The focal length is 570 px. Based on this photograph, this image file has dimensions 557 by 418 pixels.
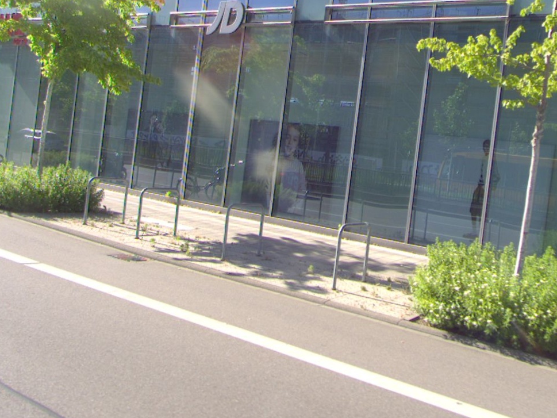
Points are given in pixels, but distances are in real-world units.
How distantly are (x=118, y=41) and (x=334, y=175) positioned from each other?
25.1 metres

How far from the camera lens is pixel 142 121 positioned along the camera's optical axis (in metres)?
16.2

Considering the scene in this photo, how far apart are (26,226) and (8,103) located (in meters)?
11.9

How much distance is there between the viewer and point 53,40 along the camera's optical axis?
11.9 metres

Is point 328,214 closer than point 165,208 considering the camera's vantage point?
No

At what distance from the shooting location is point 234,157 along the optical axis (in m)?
14.3

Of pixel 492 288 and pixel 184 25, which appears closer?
pixel 492 288

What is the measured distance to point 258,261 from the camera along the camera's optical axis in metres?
9.15

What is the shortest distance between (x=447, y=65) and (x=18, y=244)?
21.2ft

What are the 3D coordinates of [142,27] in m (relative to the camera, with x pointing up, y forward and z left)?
(4.91, 16.13, 3.80)

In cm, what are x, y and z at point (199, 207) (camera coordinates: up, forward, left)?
(6, 1473, 197)

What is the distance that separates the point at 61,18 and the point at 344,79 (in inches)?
2692

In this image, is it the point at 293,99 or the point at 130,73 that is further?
the point at 293,99

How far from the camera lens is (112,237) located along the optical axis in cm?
1002

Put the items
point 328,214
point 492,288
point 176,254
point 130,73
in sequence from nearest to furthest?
point 492,288
point 176,254
point 130,73
point 328,214

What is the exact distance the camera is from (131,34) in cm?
1415

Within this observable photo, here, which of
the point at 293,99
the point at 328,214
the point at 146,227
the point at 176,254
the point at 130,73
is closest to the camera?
the point at 176,254

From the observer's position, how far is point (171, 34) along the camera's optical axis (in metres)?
15.4

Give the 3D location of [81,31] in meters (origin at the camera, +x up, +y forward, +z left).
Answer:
(3.39, 11.46, 3.86)

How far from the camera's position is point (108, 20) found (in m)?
11.4

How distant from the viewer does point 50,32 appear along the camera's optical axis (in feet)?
41.5

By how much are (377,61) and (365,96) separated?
2.49 feet

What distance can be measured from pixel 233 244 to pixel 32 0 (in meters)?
6.39
